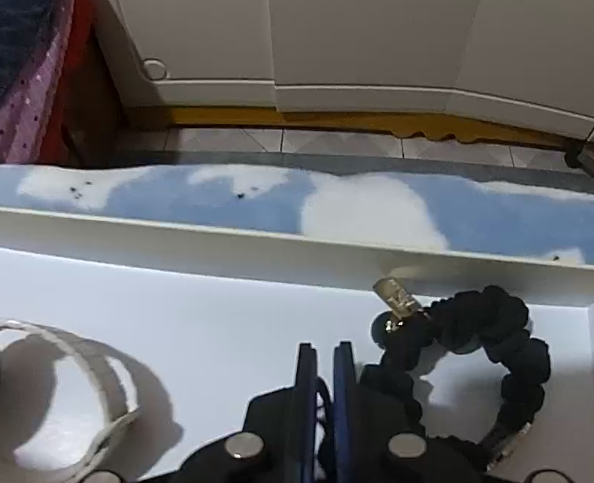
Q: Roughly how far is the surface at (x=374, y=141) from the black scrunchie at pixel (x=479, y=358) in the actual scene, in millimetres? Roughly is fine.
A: 1017 millimetres.
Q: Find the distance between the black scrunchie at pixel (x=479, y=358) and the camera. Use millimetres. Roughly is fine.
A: 151 millimetres.
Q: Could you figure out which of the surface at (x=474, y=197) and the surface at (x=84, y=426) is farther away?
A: The surface at (x=474, y=197).
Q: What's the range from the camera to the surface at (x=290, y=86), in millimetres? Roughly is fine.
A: 1000 millimetres.
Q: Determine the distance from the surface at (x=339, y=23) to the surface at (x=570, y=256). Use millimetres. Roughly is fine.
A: 803 millimetres.
